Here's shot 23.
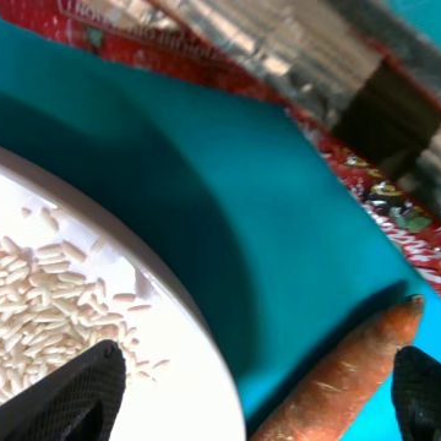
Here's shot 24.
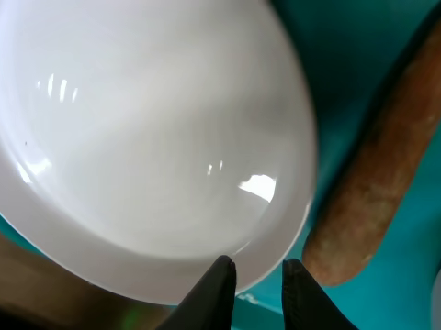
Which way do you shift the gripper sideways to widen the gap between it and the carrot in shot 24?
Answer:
Left
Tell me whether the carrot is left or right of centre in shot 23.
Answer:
Right
